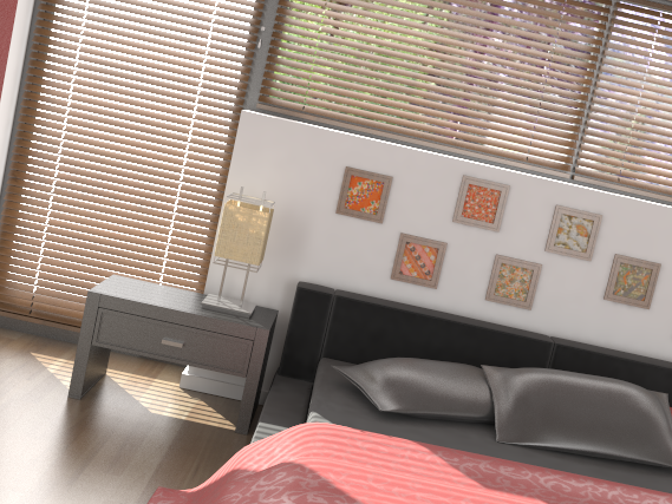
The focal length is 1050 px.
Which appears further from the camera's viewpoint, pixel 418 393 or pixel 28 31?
pixel 28 31

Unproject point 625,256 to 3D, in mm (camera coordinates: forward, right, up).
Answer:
(4353, 1217, -20)

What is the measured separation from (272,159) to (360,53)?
645mm

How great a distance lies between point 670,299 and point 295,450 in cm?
207

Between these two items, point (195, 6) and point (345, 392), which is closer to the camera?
point (345, 392)

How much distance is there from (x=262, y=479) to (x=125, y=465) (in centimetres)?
86

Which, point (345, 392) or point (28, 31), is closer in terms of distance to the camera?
point (345, 392)

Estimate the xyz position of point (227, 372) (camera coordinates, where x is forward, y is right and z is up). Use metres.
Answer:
(4.02, -0.41, -0.46)

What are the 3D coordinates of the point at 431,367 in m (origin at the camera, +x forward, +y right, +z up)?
(3.81, 0.35, -0.42)

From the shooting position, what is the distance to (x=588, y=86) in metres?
4.59

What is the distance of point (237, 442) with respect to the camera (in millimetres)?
3958

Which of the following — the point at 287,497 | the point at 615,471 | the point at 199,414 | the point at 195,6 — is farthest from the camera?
the point at 195,6

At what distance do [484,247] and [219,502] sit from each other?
1.97m

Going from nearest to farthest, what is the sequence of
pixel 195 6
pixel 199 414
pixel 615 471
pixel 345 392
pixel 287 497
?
pixel 287 497 < pixel 615 471 < pixel 345 392 < pixel 199 414 < pixel 195 6

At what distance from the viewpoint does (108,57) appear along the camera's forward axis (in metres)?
4.58

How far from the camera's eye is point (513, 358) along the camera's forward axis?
13.9ft

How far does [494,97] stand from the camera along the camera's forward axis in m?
4.62

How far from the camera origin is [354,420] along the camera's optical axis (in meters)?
3.47

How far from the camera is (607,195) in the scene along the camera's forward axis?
14.2 ft

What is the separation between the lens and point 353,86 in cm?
458

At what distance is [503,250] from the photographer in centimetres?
437

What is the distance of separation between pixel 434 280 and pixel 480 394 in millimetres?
751

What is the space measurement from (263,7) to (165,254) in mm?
1180
